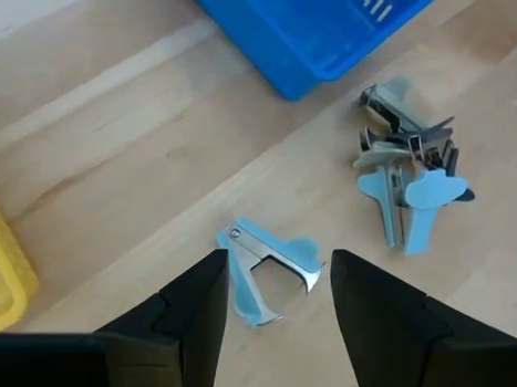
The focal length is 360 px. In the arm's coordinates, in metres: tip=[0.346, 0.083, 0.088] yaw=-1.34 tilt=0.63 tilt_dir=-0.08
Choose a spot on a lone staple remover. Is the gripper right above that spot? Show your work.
Lone staple remover: pixel (257, 246)
Spot straight below the gripper: (228, 277)
Gap right in the image ≈ 0.013 m
Gap up in the image ≈ 0.016 m
Image right, in the arm's axes = (cos(yaw), sin(yaw)) = (cos(-1.34), sin(-1.34)) = (0.229, -0.973)
Image up, in the arm's axes = (-sin(yaw), cos(yaw)) = (0.973, 0.229)
Move = gap right × image right + gap up × image up = 0.013 × (0.229, -0.973) + 0.016 × (0.973, 0.229) = (0.019, -0.009) m
New position = tip + move = (0.346, 0.083) + (0.019, -0.009) = (0.365, 0.074) m
Distance to move = √(0.019² + (-0.009)²) = 0.021 m
Lined up (within 0.02 m)? 0.021 ≥ 0.02, so no
